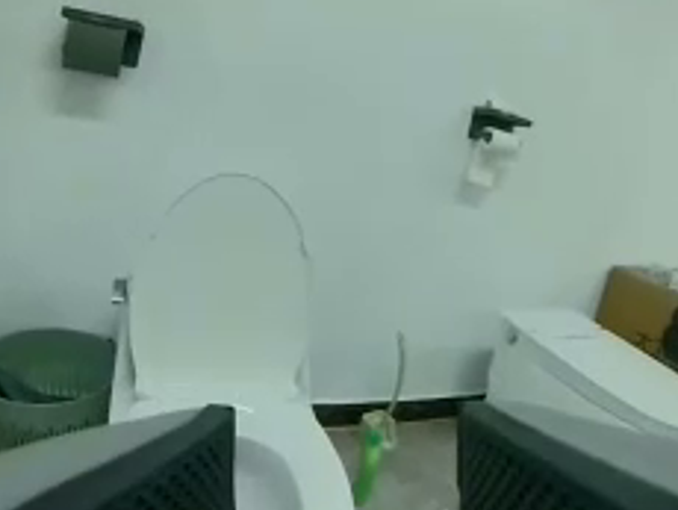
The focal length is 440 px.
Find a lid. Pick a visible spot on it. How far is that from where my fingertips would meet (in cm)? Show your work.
Where the fingertips would meet: pixel (385, 397), depth ≈ 11.0 cm
Lid: pixel (219, 287), depth ≈ 82.0 cm
Ahead = object depth - fingertip depth = 82.0 - 11.0 = 71.0 cm
Right of the fingertips ≈ -26.5 cm
Down from the fingertips ≈ 12.8 cm
Total distance = sqrt(ahead^2 + right^2 + down^2) = sqrt(71.0^2 + (-26.5)^2 + 12.8^2) = 76.9 cm
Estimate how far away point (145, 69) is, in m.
1.011
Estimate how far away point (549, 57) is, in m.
1.450
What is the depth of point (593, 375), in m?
1.018
